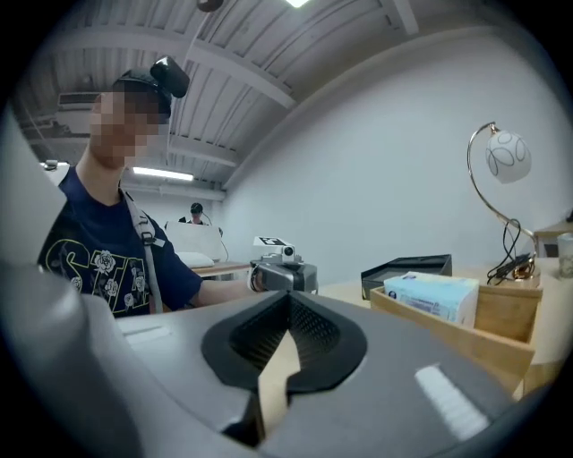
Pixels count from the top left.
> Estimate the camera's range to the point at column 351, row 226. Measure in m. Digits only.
1.09
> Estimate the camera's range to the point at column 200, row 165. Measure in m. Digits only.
2.93
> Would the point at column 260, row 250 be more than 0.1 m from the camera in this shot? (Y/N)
Y
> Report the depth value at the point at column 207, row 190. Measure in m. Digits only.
3.43
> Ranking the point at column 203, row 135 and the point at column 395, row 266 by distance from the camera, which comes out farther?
point at column 203, row 135
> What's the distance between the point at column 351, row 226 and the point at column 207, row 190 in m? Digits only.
3.80
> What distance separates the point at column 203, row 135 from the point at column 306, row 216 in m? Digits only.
2.53
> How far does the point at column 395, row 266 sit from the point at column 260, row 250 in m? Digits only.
0.43
